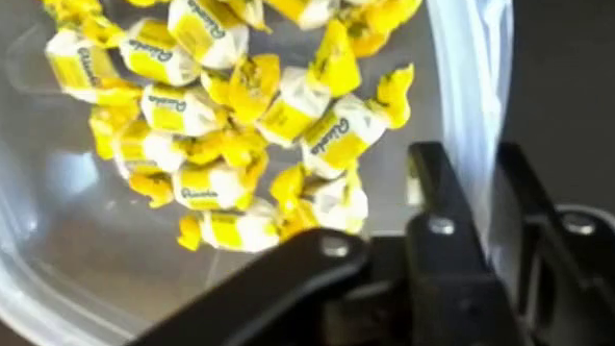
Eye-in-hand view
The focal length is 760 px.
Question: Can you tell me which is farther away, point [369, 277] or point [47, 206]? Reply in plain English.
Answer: Point [47, 206], it's more distant.

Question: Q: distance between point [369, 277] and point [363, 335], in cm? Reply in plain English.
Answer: Looks like 1 centimetre.

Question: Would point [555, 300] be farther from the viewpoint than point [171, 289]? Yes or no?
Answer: no

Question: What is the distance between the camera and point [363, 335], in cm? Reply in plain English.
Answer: The camera is 12 centimetres from point [363, 335].

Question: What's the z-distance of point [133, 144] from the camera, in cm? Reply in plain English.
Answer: Roughly 20 centimetres from the viewpoint.

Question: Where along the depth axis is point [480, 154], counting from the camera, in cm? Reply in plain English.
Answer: Roughly 16 centimetres from the viewpoint.

